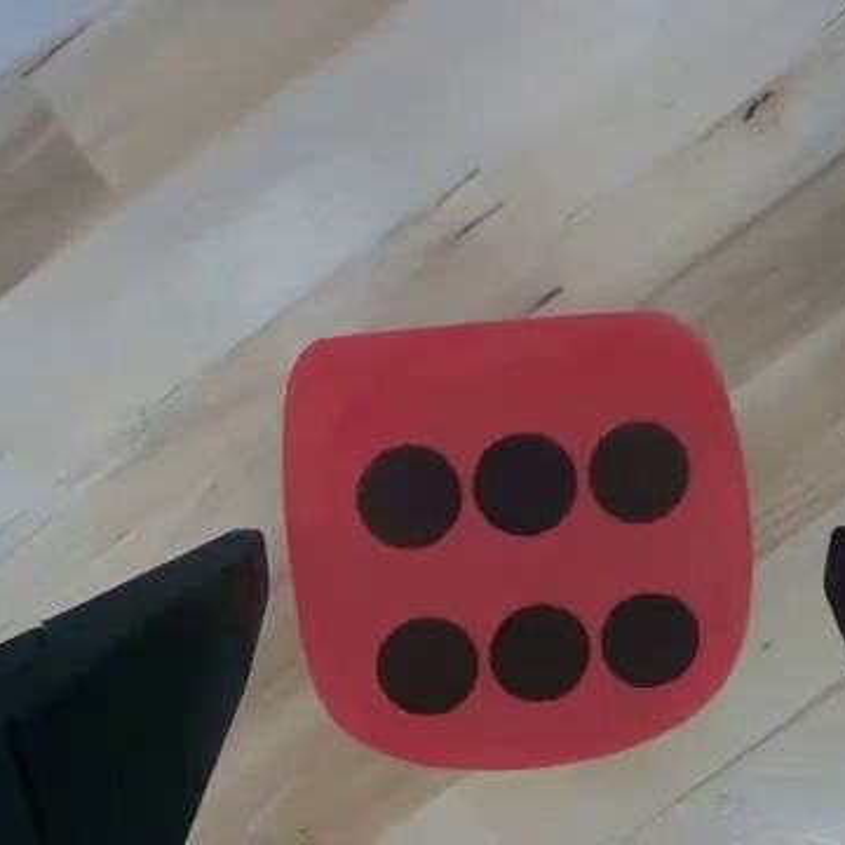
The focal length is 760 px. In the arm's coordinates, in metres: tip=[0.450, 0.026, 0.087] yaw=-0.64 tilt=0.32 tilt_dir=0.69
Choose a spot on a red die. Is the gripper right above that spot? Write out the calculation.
Red die: at (515, 538)
Spot straight below the gripper: (543, 544)
Offset right in the image ≈ -0.006 m
Offset up in the image ≈ 0.001 m
Image right, in the arm's axes = (cos(yaw), sin(yaw)) = (cos(-0.64), sin(-0.64)) = (0.802, -0.597)
Image up, in the arm's axes = (-sin(yaw), cos(yaw)) = (0.597, 0.802)
Move = offset right · image right + offset up · image up = -0.006 · (0.802, -0.597) + 0.001 · (0.597, 0.802) = (-0.004, 0.004) m
New position = tip + move = (0.450, 0.026) + (-0.004, 0.004) = (0.446, 0.030) m
Distance to move = √((-0.004)² + 0.004²) = 0.006 m
Lined up (within 0.02 m)? 0.006 < 0.02, so yes
